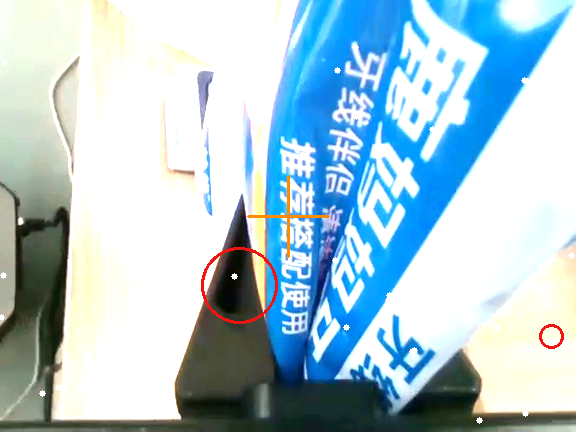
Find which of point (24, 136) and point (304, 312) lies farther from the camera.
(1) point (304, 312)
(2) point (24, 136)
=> 2
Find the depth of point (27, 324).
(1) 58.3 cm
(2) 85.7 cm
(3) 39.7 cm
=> 2
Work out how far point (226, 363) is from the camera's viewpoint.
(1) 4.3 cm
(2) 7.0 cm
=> 2
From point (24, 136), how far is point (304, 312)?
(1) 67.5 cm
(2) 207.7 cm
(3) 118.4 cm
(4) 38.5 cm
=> 3
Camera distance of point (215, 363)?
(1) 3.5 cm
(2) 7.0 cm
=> 2
